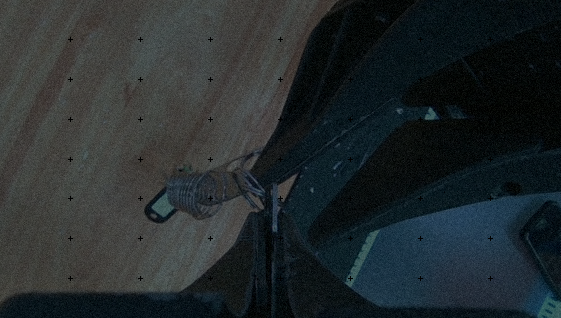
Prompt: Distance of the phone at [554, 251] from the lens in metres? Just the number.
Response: 0.583

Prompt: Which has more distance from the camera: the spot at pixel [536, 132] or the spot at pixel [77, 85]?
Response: spot at pixel [77, 85]

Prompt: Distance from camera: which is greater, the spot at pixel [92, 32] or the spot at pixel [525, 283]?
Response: spot at pixel [525, 283]

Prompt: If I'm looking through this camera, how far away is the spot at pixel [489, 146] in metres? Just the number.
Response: 0.131

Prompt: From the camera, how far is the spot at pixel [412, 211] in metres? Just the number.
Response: 0.147

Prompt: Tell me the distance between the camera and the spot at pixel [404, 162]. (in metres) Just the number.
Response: 0.159

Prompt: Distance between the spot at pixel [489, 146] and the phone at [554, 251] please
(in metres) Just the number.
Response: 0.587

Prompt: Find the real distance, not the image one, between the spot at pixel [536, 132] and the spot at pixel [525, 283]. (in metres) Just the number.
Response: 0.586

